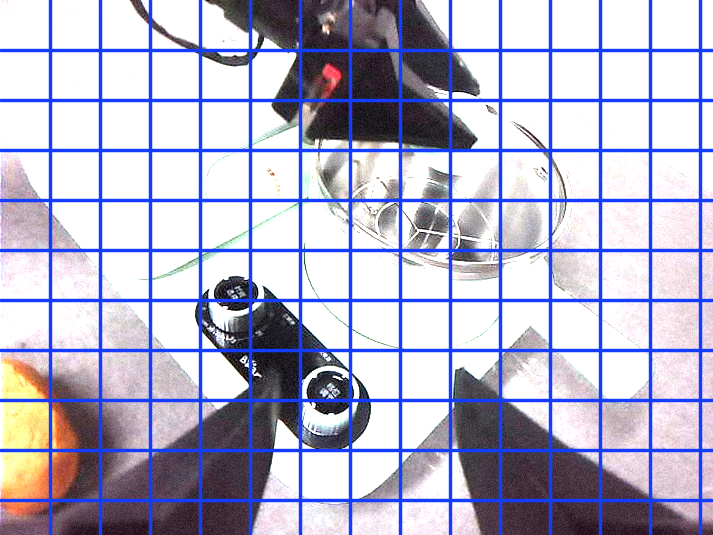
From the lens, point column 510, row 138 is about 335 mm away.
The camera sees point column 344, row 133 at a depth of 263 mm.
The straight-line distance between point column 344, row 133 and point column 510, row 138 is 130 mm.
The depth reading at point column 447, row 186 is 366 mm.
